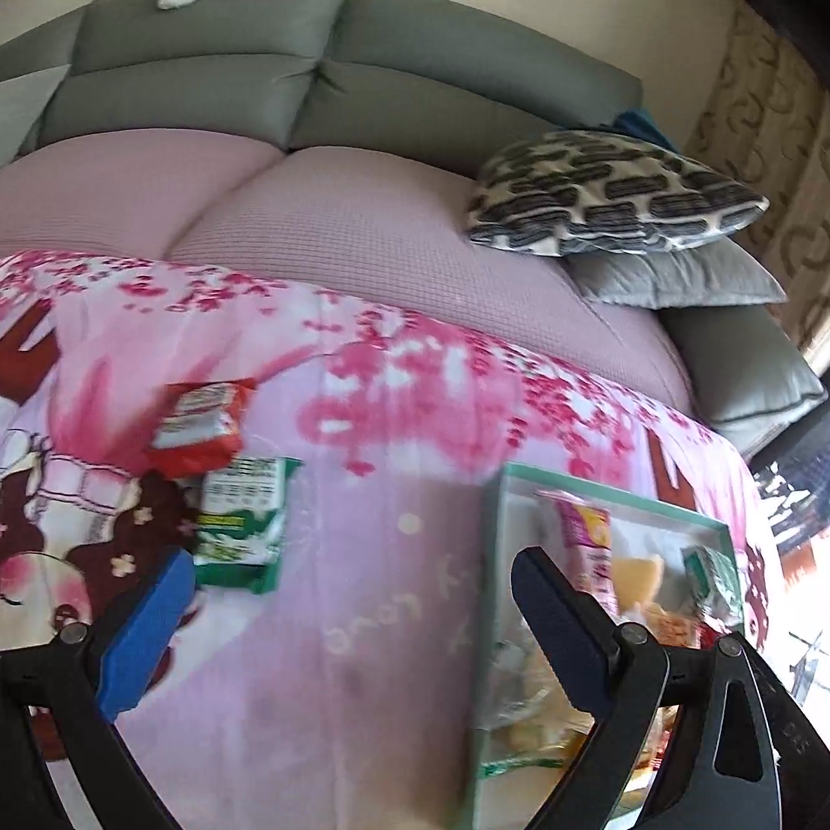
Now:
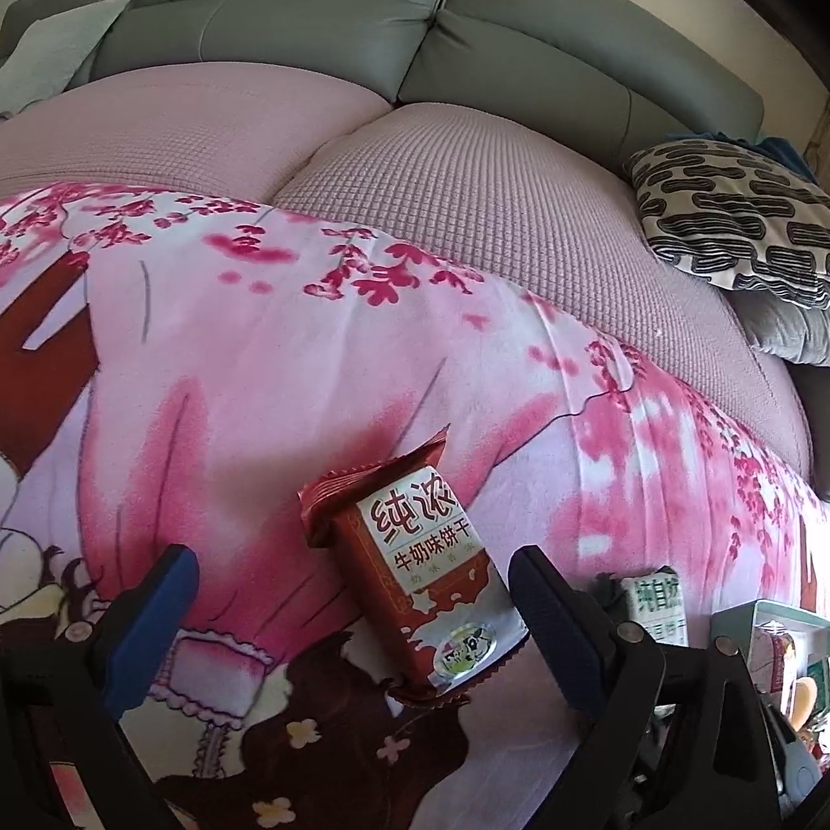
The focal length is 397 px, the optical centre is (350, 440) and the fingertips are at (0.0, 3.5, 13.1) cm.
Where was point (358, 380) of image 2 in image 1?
[188, 350]
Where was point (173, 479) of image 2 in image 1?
[95, 400]
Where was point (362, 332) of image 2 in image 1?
[195, 326]
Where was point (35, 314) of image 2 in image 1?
[25, 333]
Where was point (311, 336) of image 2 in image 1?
[167, 332]
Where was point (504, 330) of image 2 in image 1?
[287, 313]
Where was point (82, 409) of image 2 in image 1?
[52, 375]
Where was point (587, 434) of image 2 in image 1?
[338, 364]
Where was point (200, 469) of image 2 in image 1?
[107, 395]
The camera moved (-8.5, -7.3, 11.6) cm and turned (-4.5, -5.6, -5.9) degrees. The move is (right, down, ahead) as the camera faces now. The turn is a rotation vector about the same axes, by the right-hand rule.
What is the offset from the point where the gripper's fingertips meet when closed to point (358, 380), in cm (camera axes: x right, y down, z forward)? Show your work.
Same point in image 1: (188, 350)
Lens distortion: too large to triangulate
Depth by eye ≈ 15.2 cm
Right of the camera = (x - centre x) × depth / focal length = (358 - 350) × 15.2 / 397 = 0.3 cm
Down from the camera = (y - centre y) × depth / focal length = (380 - 440) × 15.2 / 397 = -2.3 cm
From the fingertips = (right, down, depth) - fingertips = (0.3, -2.3, 15.2) - (0.0, 3.5, 13.1) = (0.3, -5.8, 2.1) cm
Between the fingers? no
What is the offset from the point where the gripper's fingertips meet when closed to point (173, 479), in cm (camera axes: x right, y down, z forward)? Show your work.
Same point in image 1: (95, 400)
Lens distortion: too large to triangulate
Depth by eye ≈ 11.9 cm
Right of the camera ≈ -5.7 cm
Down from the camera ≈ 1.3 cm
From the fingertips = (right, down, depth) - fingertips = (-5.7, 1.3, 11.9) - (0.0, 3.5, 13.1) = (-5.7, -2.2, -1.2) cm
Between the fingers? no
